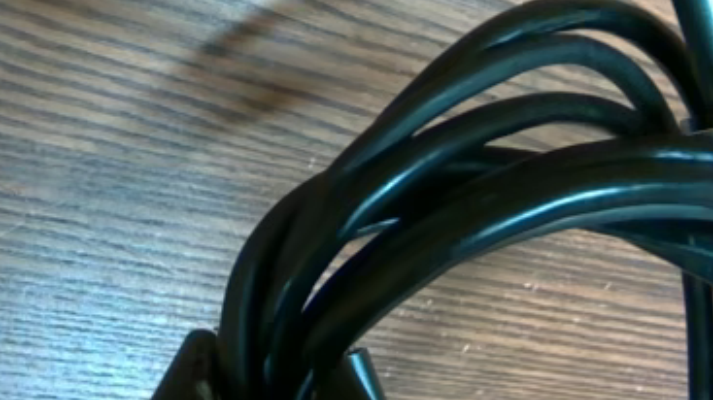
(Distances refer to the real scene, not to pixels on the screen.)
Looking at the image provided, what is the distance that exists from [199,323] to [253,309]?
8.6 centimetres

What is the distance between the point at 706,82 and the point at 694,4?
11 millimetres

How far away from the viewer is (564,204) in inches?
3.10

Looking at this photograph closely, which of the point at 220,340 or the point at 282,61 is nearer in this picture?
the point at 220,340

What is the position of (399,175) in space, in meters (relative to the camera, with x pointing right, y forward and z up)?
(0.005, 0.082, 0.003)

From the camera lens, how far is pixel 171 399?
0.234ft

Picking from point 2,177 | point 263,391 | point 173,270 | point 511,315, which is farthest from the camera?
point 511,315

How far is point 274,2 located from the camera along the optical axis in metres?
0.139

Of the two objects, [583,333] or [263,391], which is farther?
[583,333]

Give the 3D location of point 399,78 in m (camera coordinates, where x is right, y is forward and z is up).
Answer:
(0.010, 0.156, 0.030)

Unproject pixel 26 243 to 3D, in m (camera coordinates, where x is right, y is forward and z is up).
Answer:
(-0.077, 0.140, -0.011)

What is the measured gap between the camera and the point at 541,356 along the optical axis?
207mm

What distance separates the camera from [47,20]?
0.406ft

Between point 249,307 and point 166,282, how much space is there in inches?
3.17

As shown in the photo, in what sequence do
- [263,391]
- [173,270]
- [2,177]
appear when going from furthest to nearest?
[173,270], [2,177], [263,391]

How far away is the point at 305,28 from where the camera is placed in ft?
0.470

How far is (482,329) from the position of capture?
19.5 centimetres

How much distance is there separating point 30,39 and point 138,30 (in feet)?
0.075

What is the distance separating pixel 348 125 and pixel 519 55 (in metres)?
0.071

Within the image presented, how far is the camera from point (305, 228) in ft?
0.267

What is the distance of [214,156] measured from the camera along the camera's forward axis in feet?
0.484

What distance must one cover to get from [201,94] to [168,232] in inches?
1.39

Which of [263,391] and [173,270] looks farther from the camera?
[173,270]
